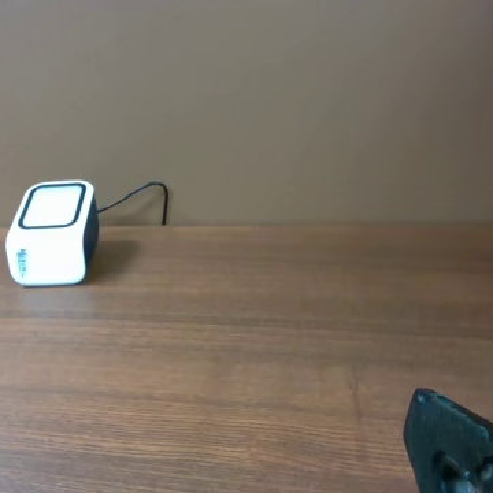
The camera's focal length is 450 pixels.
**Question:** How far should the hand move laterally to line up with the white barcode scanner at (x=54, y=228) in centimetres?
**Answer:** Left by 15.6 cm

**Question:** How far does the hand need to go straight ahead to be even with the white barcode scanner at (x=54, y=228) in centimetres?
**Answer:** Approximately 38.5 cm

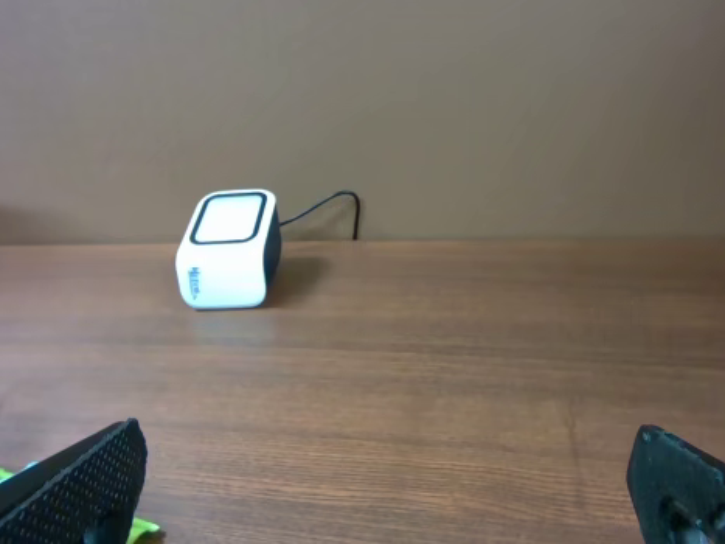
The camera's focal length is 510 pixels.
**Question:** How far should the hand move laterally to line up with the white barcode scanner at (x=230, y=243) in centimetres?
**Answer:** Left by 15.6 cm

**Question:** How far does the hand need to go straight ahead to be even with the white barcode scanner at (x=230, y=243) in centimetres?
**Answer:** Approximately 38.5 cm

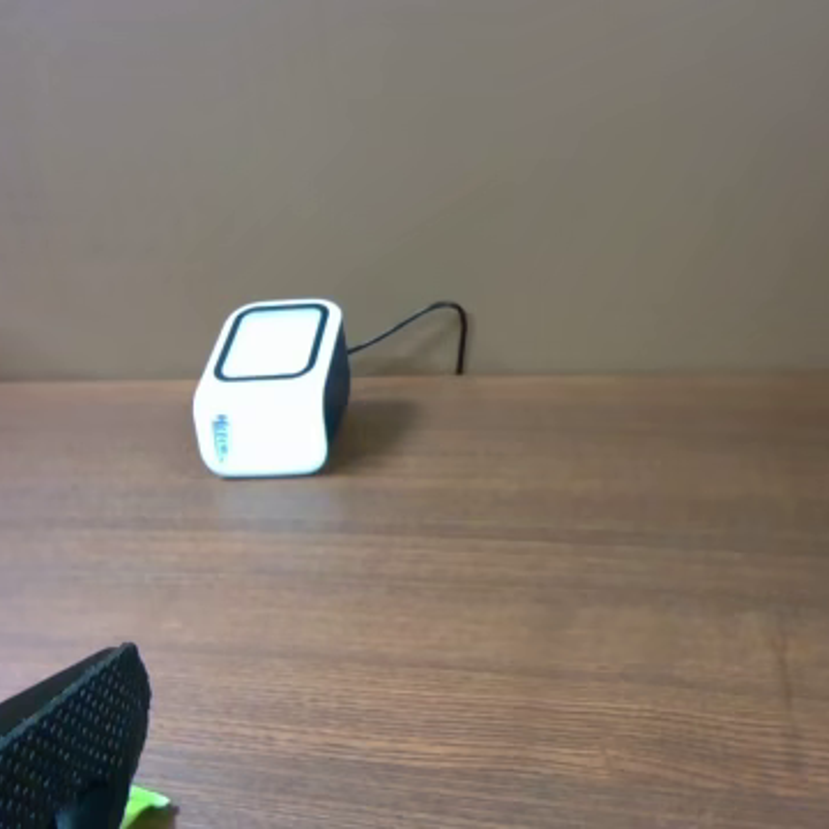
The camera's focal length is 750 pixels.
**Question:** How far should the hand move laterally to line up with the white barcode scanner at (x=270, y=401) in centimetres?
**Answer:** Left by 15.6 cm

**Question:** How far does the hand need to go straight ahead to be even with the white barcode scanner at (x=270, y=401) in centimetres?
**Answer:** Approximately 37.0 cm

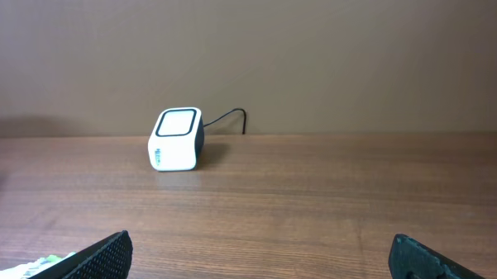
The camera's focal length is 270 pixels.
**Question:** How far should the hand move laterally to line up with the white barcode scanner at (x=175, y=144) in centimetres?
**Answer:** Left by 15.6 cm

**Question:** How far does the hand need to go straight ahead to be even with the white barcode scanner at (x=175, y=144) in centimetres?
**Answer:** Approximately 37.0 cm

